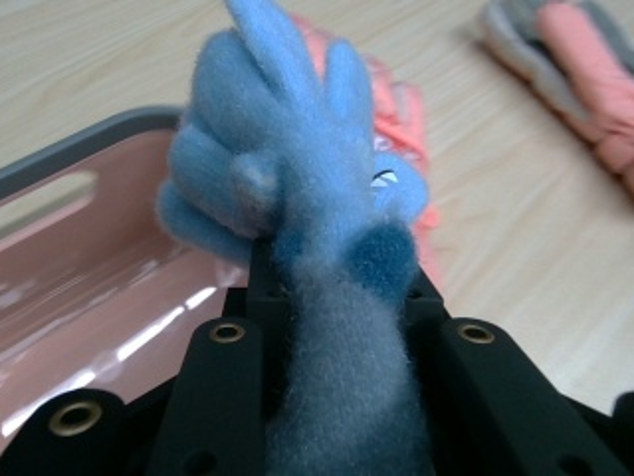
Operator: Nearer to camera: point (587,68), or point (82,133)?
Robot: point (82,133)
Operator: Is the separation between point (428,114) and the camera under 20cm? (yes/no)
Robot: no
Operator: distance from point (587,68) to point (428,114)?
Robot: 10.6cm
Operator: What's the range from the camera to point (601,294)?
Robot: 27.8cm
